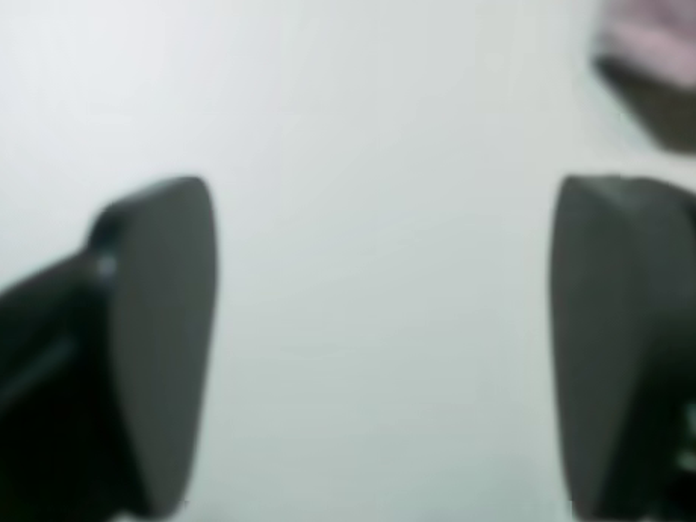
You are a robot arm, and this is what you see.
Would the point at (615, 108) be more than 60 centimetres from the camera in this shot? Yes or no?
No.
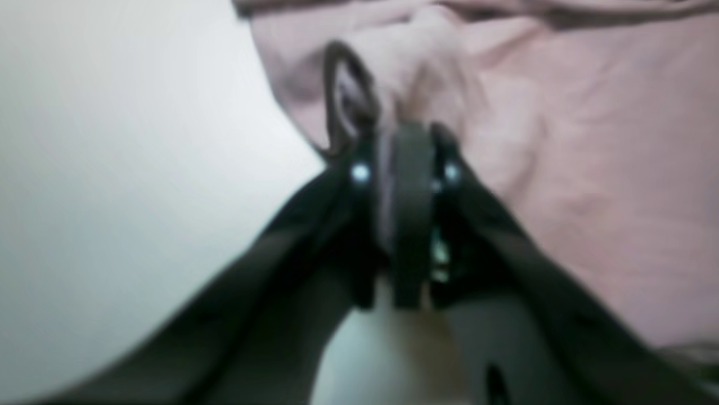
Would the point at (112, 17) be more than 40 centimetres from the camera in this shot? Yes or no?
No.
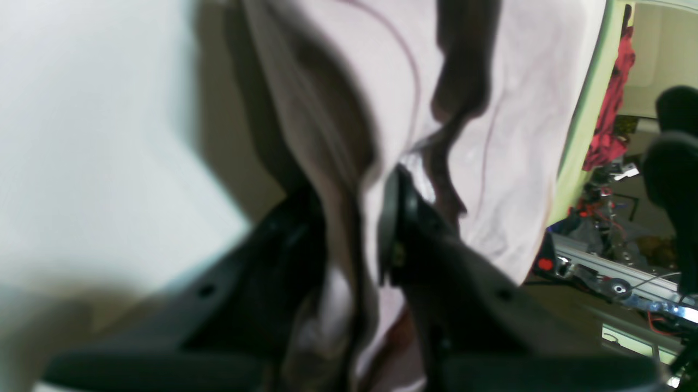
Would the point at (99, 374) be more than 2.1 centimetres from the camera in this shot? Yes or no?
Yes.
